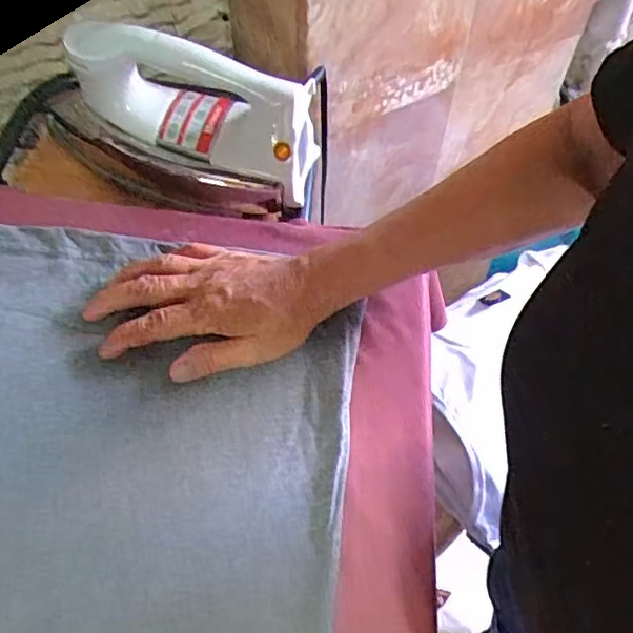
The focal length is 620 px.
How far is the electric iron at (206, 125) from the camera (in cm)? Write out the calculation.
Opposite edges: (77, 78), (320, 147)
Physical span across the line of sight ≈ 21.6 cm
Span in the image = √((320 - 77)² + (147 - 78)²) = 253 px
Depth = focal length · physical span / span in the image = 620 · 21.6 / 253 = 52.9 cm
